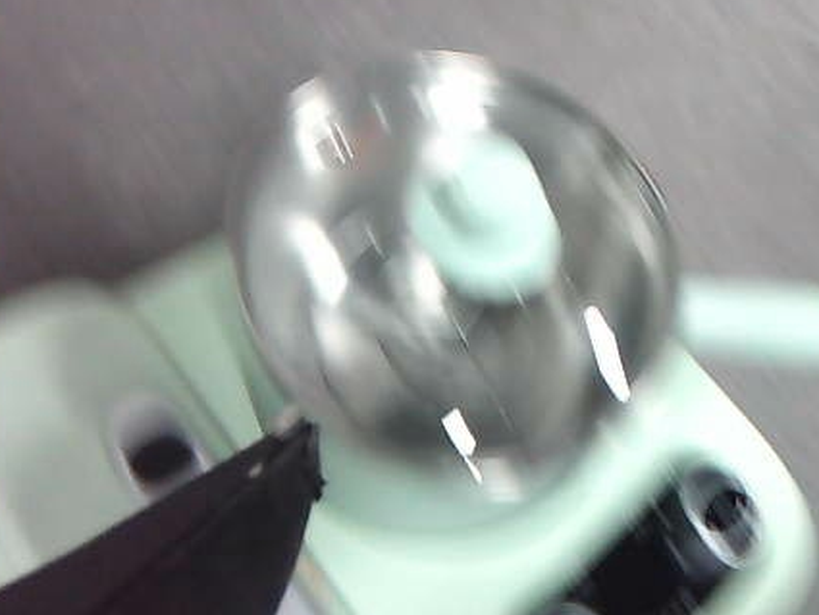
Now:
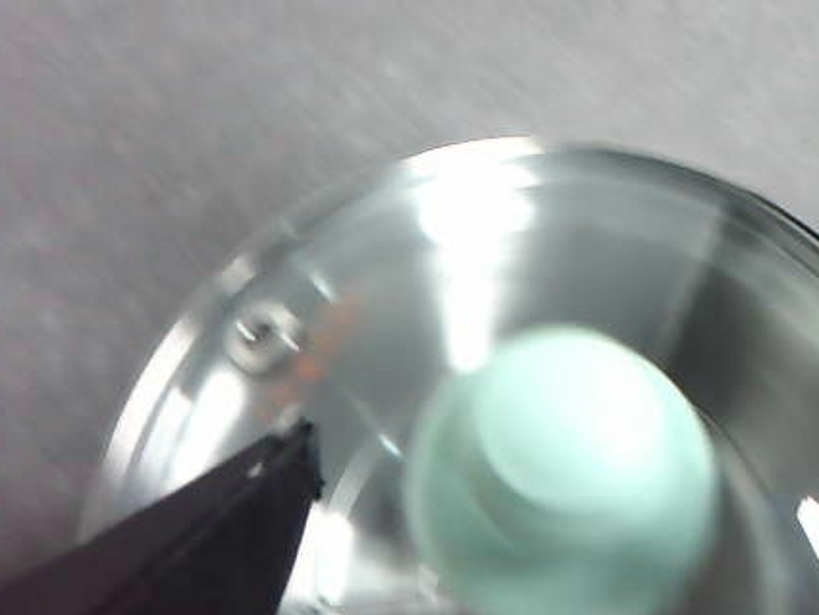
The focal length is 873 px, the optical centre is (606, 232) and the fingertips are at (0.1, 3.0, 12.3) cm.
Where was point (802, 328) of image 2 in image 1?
[623, 225]
